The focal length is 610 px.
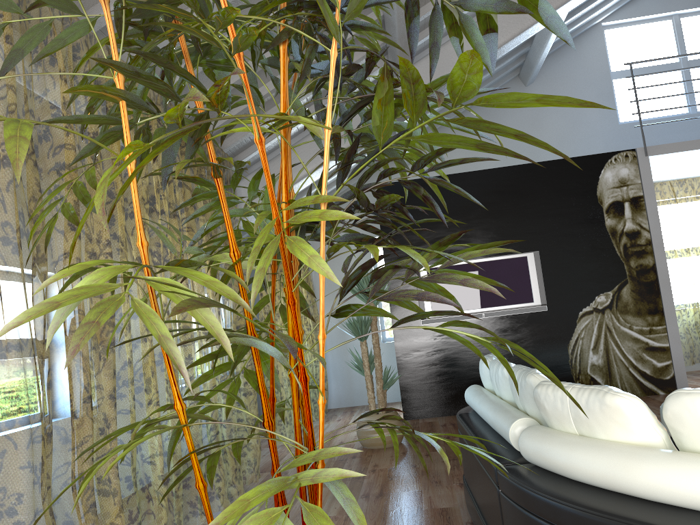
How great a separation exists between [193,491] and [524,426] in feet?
17.8

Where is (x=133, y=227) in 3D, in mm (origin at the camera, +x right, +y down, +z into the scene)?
(-2544, -406, 7127)

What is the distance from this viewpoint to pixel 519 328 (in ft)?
21.2

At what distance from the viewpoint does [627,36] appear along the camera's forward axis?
846 cm

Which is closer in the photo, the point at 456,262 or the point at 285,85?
the point at 456,262

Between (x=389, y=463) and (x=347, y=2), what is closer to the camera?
(x=347, y=2)

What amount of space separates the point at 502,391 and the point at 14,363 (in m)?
5.36

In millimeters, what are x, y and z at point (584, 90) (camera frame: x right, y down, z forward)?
(3214, -2360, 8321)

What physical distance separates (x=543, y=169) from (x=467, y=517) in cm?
446

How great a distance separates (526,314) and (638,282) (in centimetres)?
121

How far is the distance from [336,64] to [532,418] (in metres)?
1.56

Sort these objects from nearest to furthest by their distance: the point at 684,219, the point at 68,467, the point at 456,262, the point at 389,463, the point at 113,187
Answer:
the point at 456,262
the point at 389,463
the point at 68,467
the point at 113,187
the point at 684,219

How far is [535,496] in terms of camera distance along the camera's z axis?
1.73 metres

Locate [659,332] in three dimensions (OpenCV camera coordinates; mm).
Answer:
(3225, 731, 6320)

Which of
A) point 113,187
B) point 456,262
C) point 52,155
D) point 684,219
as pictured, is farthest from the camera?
point 684,219

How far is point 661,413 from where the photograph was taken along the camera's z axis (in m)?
3.74

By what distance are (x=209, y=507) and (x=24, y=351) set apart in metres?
5.00

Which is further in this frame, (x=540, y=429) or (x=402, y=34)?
(x=402, y=34)

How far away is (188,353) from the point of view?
36.2 ft

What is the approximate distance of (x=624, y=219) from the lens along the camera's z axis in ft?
21.2

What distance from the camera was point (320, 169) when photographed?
5.31m

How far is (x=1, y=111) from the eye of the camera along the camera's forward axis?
651 centimetres

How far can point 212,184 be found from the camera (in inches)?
44.4
